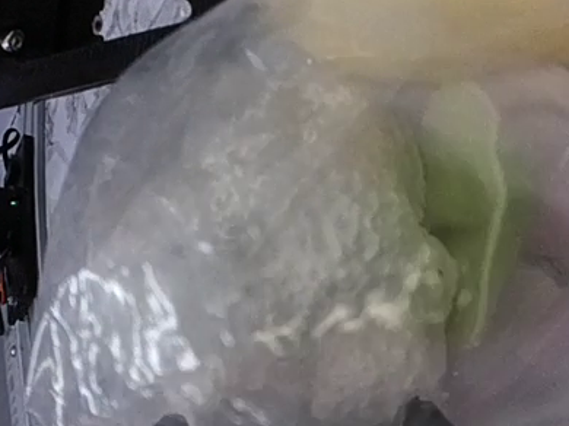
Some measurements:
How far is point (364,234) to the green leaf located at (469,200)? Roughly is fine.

approximately 3 cm

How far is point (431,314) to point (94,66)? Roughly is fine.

approximately 10 cm

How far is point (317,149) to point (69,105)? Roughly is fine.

approximately 35 cm

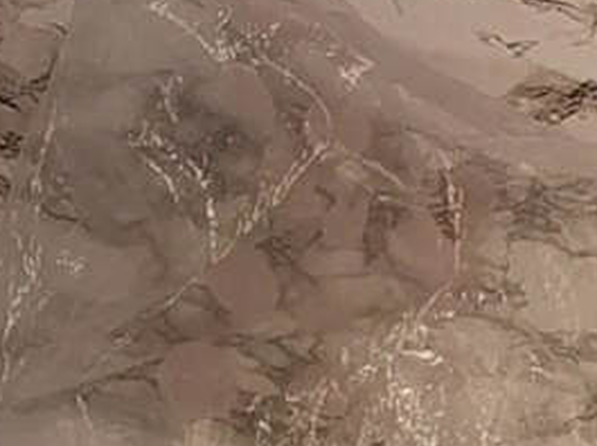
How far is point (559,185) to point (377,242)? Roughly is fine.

approximately 10 cm

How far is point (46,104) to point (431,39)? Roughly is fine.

approximately 18 cm

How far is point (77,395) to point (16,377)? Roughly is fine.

approximately 2 cm

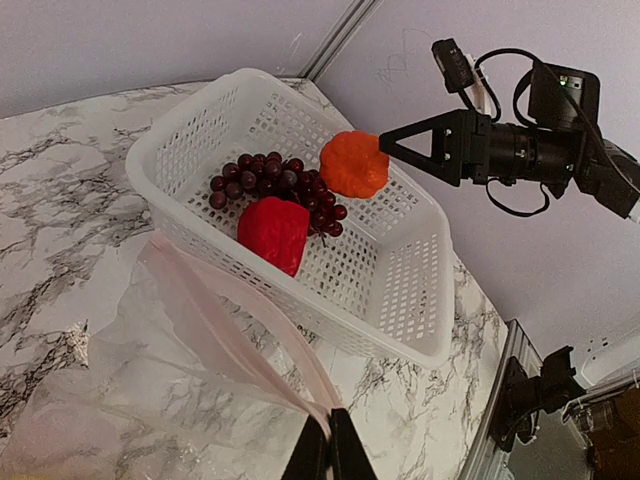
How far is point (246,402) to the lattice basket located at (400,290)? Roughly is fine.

approximately 23 cm

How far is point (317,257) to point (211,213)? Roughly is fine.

approximately 14 cm

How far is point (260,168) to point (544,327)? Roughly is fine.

approximately 67 cm

